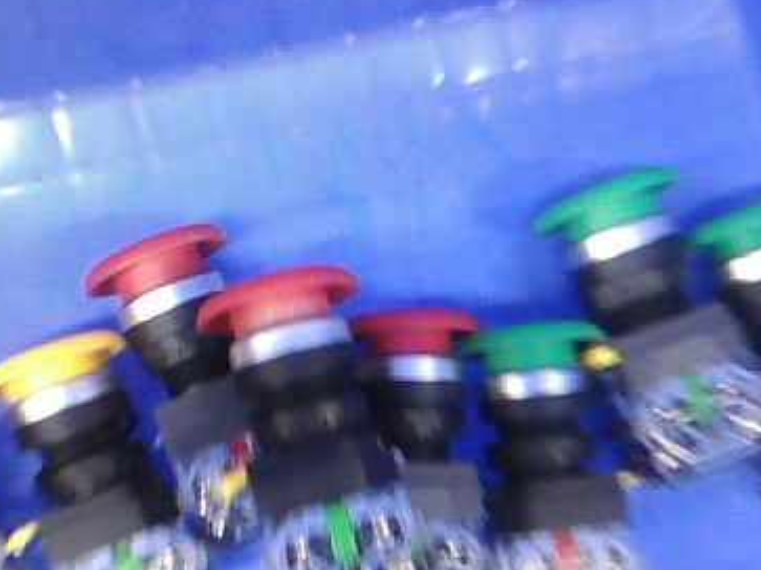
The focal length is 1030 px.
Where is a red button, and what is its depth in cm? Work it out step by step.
Position in the image: (168, 256)
Endpoints: (85, 289), (227, 236)
Apparent size = √((227 - 85)² + (289 - 236)²) = 152 px
Real size ≈ 3.6 cm
Distance from the camera = focal length · real size / apparent size = 1030 · 3.6 / 152 = 24.4 cm
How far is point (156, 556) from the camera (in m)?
0.243
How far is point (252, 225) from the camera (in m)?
0.280
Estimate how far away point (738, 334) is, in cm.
26.2
